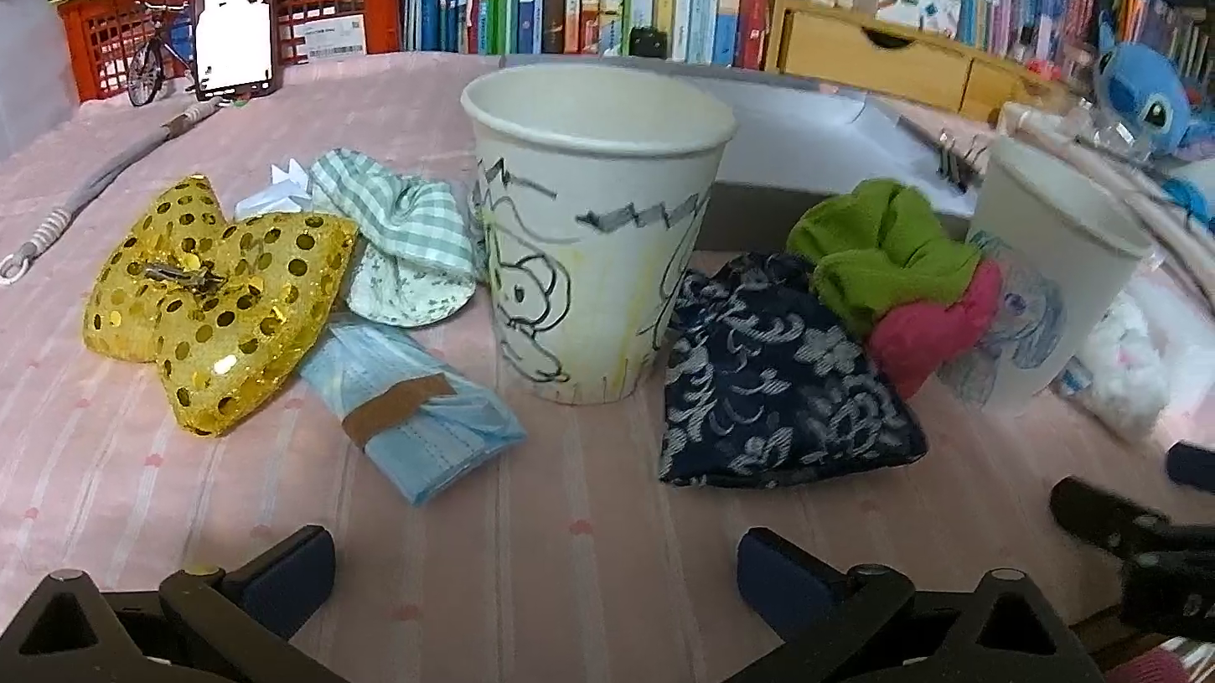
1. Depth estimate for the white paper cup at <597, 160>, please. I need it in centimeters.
That's 13.6 cm.
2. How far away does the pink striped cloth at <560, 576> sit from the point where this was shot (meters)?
Looks like 0.153 m.
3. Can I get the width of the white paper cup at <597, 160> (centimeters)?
Around 6.1 cm across.
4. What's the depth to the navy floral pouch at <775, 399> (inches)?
It's about 6.5 in away.
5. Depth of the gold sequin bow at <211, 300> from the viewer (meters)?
Close to 0.177 m.
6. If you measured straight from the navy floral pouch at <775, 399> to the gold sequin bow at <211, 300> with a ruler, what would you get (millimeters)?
About 171 mm apart.
